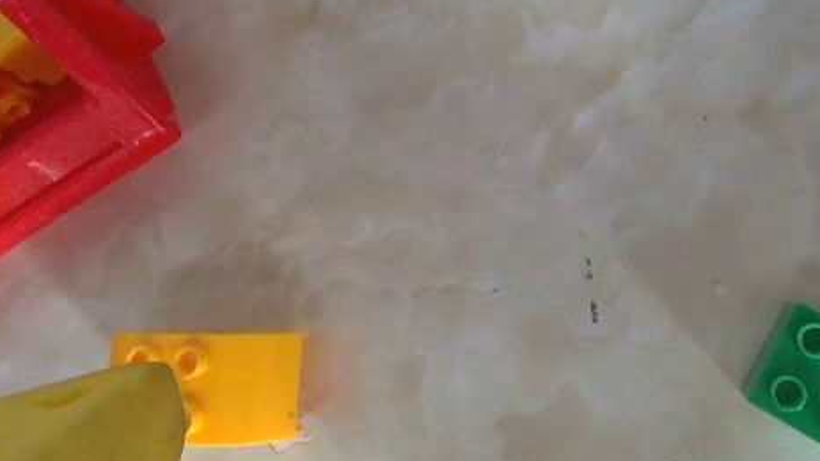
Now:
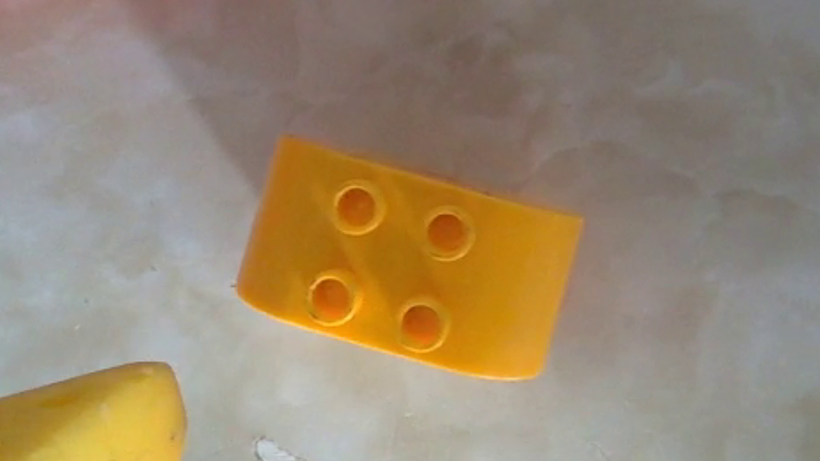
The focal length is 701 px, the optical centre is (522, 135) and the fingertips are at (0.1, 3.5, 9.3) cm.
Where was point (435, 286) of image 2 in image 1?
[192, 395]
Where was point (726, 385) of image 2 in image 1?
[446, 425]
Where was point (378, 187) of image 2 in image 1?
[151, 345]
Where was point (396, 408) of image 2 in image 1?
out of view
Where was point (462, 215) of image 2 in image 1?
[196, 349]
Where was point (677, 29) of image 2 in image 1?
[364, 196]
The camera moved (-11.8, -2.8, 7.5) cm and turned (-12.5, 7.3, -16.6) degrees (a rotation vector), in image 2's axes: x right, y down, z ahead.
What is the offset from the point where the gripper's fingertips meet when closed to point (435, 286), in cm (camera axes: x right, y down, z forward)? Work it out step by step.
Same point in image 1: (192, 395)
Lens distortion: small
Without the rotation = (192, 395) rotated by (12.5, -7.3, 16.6) degrees = (51, 127)
Shift in x = 51 - 435 = -384 px
Pixels from centre = 51 - 522 = -471 px
Depth = (focal length * move right - pixels from centre * move ahead) / shift = (701 * (-11.8) - (-471) * 7.5) / (-384) = (-8271.8 - (-3532.5)) / (-384) = -4739.3 / (-384) = 12.3 cm
Right of the camera = (x - centre x) * depth / focal length = (435 - 522) * 12.3 / 701 = -1.5 cm
Down from the camera = (y - centre y) * depth / focal length = (286 - 135) * 12.3 / 701 = 2.6 cm
Offset = (right, down, depth) - fingertips = (-1.5, 2.6, 12.3) - (0.1, 3.5, 9.3) = (-1.6, -0.9, 3.0) cm
Would the fingertips close on that exact spot? no
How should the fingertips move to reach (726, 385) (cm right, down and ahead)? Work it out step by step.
Same point in image 1: (446, 425)
Lens distortion: small
Without the rotation = (446, 425) rotated by (12.5, -7.3, 16.6) degrees = (306, 221)
Shift in x = 306 - 726 = -420 px
Pixels from centre = 306 - 522 = -216 px
Depth = (focal length * move right - pixels from centre * move ahead) / shift = (701 * (-11.8) - (-216) * 7.5) / (-420) = (-8271.8 - (-1620)) / (-420) = -6651.8 / (-420) = 15.8 cm
Right of the camera = (x - centre x) * depth / focal length = (726 - 522) * 15.8 / 701 = 4.6 cm
Down from the camera = (y - centre y) * depth / focal length = (385 - 135) * 15.8 / 701 = 5.6 cm
Offset = (right, down, depth) - fingertips = (4.6, 5.6, 15.8) - (0.1, 3.5, 9.3) = (4.5, 2.1, 6.5) cm
Would the fingertips close on that exact spot? no
